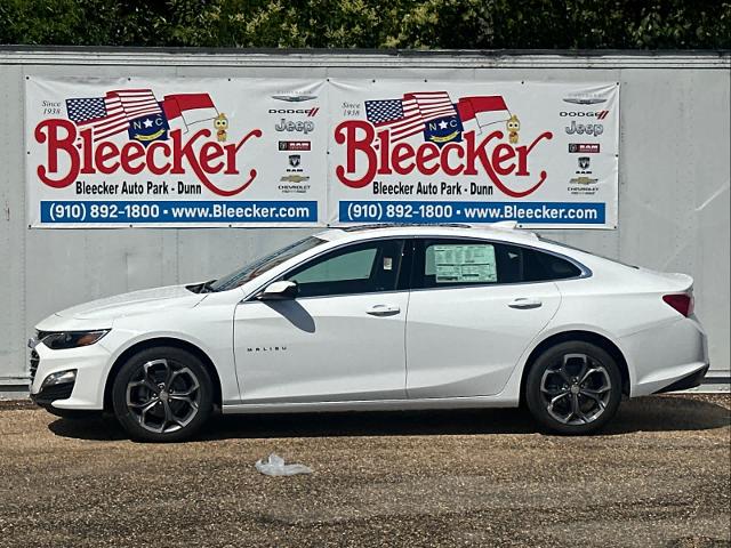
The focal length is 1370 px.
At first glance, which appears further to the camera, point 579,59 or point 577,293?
point 579,59

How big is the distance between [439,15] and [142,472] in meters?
10.7

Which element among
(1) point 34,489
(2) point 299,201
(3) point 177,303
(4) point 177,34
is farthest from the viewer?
(4) point 177,34

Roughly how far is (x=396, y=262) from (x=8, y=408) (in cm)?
369

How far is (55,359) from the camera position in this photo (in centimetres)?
960

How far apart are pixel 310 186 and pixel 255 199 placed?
1.63 ft

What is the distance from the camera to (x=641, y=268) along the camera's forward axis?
10477 millimetres

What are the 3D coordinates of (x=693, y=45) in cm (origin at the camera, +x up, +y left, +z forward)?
(293, -420, 1755)

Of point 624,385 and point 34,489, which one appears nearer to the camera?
point 34,489

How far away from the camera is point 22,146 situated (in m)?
11.9

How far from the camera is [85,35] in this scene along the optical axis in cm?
1730

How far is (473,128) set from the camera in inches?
480

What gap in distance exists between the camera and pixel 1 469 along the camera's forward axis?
8.71 m

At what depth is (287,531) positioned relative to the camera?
716 cm

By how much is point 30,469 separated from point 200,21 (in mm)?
11009

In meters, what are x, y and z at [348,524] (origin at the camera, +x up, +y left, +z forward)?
(-1.34, 0.09, 7.30)

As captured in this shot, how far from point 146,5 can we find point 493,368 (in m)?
10.6

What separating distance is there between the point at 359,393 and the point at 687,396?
12.1 ft

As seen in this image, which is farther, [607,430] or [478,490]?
[607,430]

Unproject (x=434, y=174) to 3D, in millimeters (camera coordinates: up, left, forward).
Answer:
(885, -612, 12141)

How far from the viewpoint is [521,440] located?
981 cm

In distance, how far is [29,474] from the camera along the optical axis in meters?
8.55

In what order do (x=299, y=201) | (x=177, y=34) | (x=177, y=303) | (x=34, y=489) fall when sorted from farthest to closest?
(x=177, y=34), (x=299, y=201), (x=177, y=303), (x=34, y=489)
